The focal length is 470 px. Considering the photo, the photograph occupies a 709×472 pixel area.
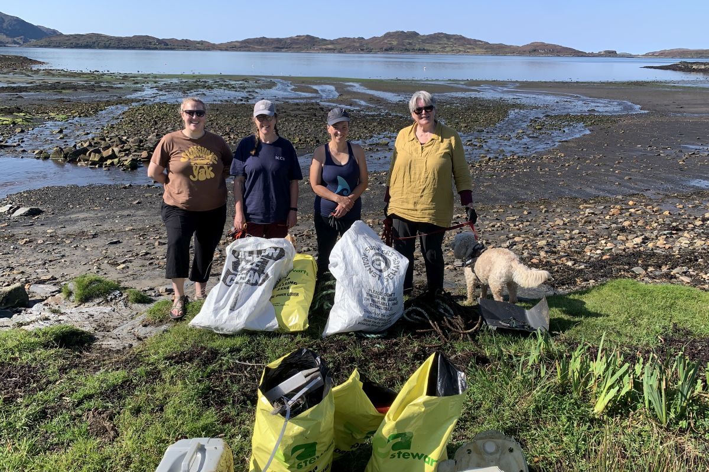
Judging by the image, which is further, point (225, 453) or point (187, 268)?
point (187, 268)

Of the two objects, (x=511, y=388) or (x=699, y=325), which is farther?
(x=699, y=325)

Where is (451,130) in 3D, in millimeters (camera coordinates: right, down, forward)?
(935, -1020, 4562)

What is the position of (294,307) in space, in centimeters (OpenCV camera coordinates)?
(-54, 64, 423)

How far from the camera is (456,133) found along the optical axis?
4629 mm

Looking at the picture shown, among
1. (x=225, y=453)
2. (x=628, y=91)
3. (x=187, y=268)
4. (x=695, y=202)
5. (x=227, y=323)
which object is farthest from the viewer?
(x=628, y=91)

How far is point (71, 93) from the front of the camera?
34500 millimetres

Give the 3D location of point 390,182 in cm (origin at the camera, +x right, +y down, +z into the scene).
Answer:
(37, -56, 486)

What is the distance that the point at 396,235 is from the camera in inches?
196

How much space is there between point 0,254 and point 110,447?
6.66 metres

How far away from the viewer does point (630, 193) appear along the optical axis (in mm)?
11188

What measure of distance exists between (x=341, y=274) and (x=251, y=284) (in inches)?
32.0

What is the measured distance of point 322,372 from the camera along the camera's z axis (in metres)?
2.52

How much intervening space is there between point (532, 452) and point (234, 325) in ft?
8.25

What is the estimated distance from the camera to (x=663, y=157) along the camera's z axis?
48.9 ft

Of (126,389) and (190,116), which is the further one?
(190,116)

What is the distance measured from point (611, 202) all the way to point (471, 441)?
9.56 m

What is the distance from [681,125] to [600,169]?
36.7ft

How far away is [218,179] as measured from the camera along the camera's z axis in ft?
15.6

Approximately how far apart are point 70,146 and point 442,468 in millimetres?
17298

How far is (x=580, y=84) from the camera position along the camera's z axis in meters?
46.8

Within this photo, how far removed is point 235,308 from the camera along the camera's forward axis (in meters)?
4.12

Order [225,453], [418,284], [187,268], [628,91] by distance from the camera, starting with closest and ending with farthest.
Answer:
[225,453]
[187,268]
[418,284]
[628,91]
